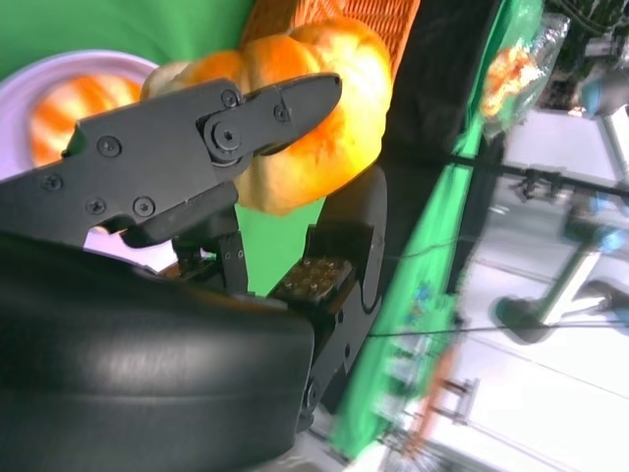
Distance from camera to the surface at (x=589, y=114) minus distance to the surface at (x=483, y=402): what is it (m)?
Approx. -0.56 m

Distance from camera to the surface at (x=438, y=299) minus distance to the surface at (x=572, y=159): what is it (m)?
Approx. -0.58 m

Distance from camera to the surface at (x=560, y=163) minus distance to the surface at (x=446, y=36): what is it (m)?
Approx. 0.85 m

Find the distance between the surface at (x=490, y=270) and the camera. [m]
Approx. 1.82 m

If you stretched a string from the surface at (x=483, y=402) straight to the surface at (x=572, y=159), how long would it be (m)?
Approx. 1.18 m

